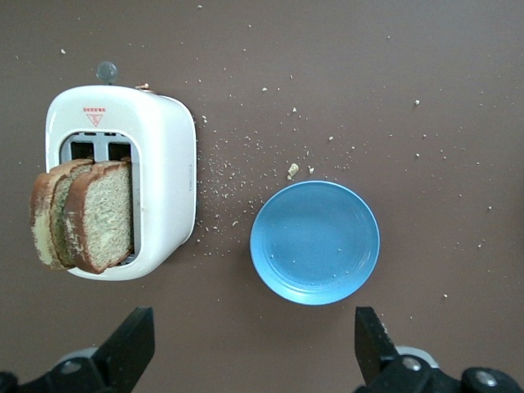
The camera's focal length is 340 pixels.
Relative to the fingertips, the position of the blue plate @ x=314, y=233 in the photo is higher.
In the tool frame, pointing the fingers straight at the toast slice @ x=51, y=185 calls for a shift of 7.7 inches left and 1.9 inches up.
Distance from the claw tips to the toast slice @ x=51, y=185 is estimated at 9.9 inches.
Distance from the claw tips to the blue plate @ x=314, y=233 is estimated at 15.0 inches.
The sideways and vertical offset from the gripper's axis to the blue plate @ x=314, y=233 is 2.7 inches right and 1.8 inches down.
